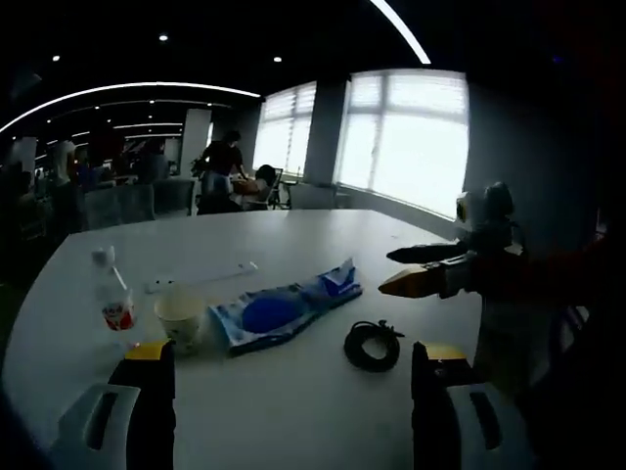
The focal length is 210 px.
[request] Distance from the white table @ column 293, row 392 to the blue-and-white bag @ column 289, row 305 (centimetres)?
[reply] Measured point to point, the blue-and-white bag @ column 289, row 305 and the white table @ column 293, row 392 are 17.8 centimetres apart.
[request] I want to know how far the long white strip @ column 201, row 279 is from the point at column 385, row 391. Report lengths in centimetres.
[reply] As the crow flies, the long white strip @ column 201, row 279 to the point at column 385, row 391 is 44.1 centimetres.
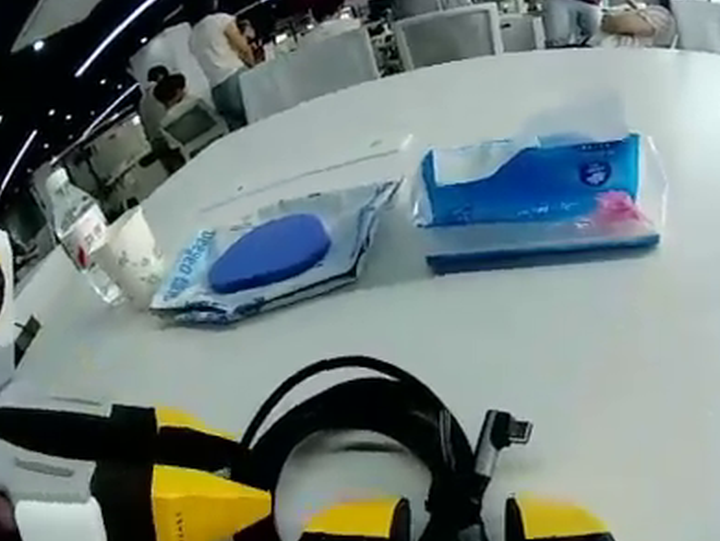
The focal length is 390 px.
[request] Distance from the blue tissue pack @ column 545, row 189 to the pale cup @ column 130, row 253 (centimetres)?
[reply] Measured point to point, the pale cup @ column 130, row 253 and the blue tissue pack @ column 545, row 189 are 36.8 centimetres apart.
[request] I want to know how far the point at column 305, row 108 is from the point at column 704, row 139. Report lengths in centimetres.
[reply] As the crow flies, the point at column 305, row 108 to the point at column 704, row 139 is 86.3 centimetres.
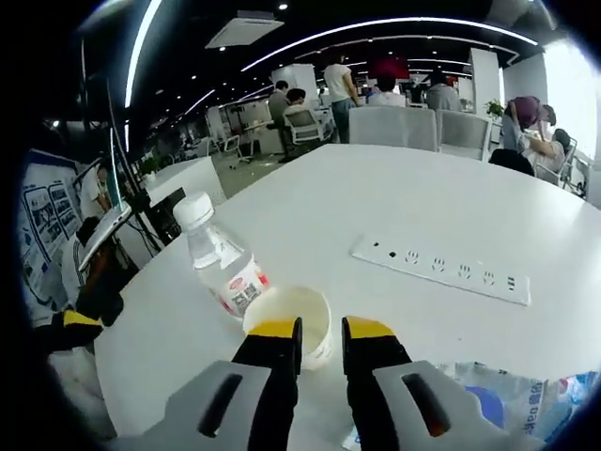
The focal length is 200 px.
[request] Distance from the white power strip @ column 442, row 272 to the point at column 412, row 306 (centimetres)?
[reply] Measured point to point, the point at column 412, row 306 and the white power strip @ column 442, row 272 are 7.5 centimetres apart.
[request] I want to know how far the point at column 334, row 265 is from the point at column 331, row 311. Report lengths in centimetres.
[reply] As the crow flies, the point at column 334, row 265 to the point at column 331, row 311 is 7.9 centimetres.
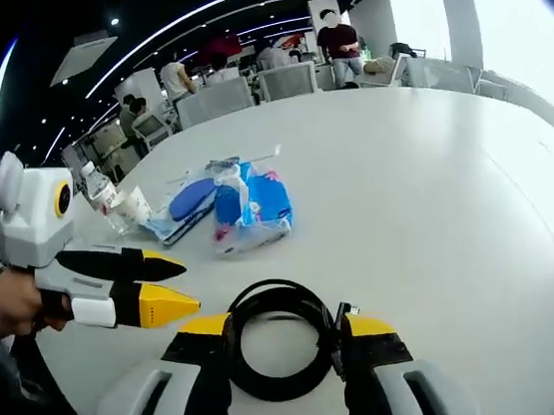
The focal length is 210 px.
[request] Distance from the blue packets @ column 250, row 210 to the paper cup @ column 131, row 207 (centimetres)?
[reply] Measured point to point, the paper cup @ column 131, row 207 and the blue packets @ column 250, row 210 are 25.2 centimetres apart.
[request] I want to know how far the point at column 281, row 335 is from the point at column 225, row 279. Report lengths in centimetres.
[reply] As the crow flies, the point at column 281, row 335 to the point at column 225, row 279 is 9.8 centimetres.
